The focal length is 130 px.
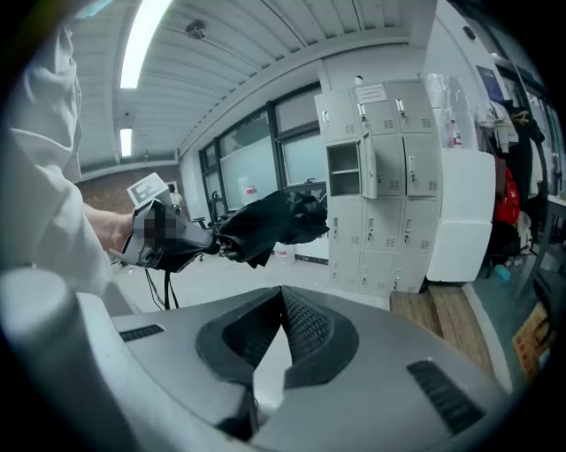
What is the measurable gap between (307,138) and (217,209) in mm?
2948

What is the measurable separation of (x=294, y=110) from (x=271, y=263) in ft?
7.834

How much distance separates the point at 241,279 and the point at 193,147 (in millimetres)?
3635

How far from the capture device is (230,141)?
8.392 feet

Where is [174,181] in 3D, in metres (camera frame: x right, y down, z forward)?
(-3.345, -1.324, 3.348)

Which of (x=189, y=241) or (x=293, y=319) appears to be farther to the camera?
(x=189, y=241)

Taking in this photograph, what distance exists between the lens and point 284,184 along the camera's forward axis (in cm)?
209.9

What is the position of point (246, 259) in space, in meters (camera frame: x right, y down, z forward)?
(-0.063, 0.059, 0.219)

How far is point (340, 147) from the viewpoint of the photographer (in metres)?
1.074

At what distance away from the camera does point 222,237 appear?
21.3 centimetres

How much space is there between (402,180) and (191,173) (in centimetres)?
431.1

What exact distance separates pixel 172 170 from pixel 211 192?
164.1 cm

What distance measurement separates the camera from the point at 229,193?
9.712 ft

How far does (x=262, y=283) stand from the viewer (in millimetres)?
1535

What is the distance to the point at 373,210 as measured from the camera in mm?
918

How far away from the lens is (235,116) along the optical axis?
206.3 centimetres

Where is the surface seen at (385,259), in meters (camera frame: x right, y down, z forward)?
(0.852, 0.292, 0.943)

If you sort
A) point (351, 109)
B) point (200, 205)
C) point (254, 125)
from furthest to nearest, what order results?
point (200, 205) > point (254, 125) > point (351, 109)

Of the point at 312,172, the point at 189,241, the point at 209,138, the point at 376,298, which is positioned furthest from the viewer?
the point at 209,138

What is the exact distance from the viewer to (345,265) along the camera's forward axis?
116.4 cm

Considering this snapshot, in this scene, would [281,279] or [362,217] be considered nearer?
[362,217]

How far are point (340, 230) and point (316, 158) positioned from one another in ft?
3.837

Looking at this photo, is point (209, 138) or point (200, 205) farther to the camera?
point (200, 205)
